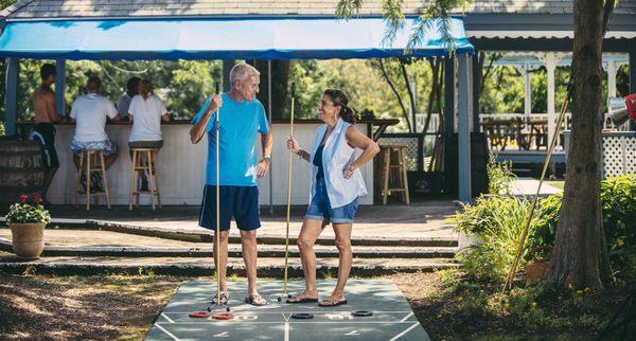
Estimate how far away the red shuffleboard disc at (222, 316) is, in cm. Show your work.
Edge pixels: (211, 316), (234, 316)
Actual span ≈ 16.9 cm
Span in the image = 234 - 211 = 23 px
Focal length ≈ 1120 px
Distance = focal length * actual span / span in the image = 1120 * 16.9 / 23 = 823.0 cm
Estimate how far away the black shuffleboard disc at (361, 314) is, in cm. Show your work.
Edge pixels: (350, 313), (373, 313)
Actual span ≈ 16.8 cm
Span in the image = 373 - 350 = 23 px
Distance = focal length * actual span / span in the image = 1120 * 16.8 / 23 = 818.1 cm
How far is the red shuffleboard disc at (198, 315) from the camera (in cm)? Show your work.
Edge pixels: (188, 314), (211, 314)
Actual span ≈ 16.9 cm
Span in the image = 211 - 188 = 23 px
Distance = focal length * actual span / span in the image = 1120 * 16.9 / 23 = 823.0 cm
